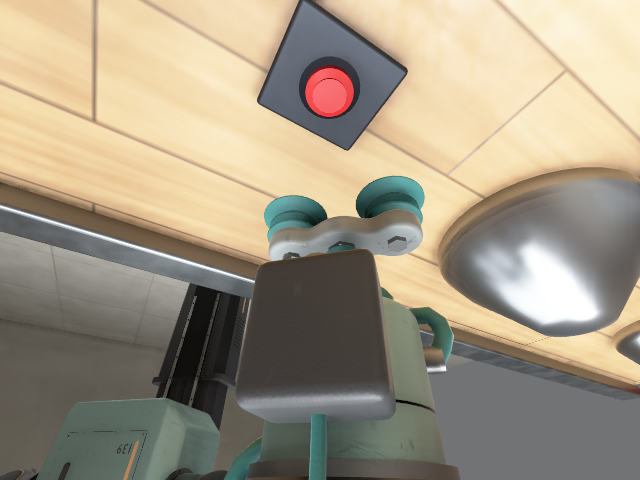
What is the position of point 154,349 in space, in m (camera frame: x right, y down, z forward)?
(-1.751, 1.158, 3.230)

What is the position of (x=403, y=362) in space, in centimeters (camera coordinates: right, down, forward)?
(2.3, 3.4, 8.5)

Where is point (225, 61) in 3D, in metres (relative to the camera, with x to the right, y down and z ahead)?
(-0.080, -0.150, 0.257)

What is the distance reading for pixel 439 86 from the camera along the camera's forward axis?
27.0 cm

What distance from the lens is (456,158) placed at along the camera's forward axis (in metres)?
0.327

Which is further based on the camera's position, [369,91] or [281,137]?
[281,137]

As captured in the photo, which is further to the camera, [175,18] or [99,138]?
[99,138]

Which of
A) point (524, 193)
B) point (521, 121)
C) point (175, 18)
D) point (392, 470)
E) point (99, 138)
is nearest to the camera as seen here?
point (392, 470)

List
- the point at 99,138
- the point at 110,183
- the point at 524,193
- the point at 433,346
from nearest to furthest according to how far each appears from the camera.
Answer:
the point at 433,346 → the point at 99,138 → the point at 524,193 → the point at 110,183

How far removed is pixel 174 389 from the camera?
86.9cm

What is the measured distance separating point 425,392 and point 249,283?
405 mm

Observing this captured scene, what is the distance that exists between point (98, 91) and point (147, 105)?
0.136 feet

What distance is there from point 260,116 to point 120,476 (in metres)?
0.700

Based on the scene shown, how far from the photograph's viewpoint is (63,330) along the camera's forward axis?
2932mm

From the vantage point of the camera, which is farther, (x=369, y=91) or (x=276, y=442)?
(x=369, y=91)

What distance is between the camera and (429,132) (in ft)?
0.999

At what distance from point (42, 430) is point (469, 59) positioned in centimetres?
371.4

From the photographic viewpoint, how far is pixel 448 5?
22.5 cm

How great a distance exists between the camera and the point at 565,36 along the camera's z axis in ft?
0.784

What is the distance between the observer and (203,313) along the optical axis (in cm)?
100.6

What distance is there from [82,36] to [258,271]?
0.295m

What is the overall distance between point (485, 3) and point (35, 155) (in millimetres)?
453

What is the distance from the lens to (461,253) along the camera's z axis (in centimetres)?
39.6
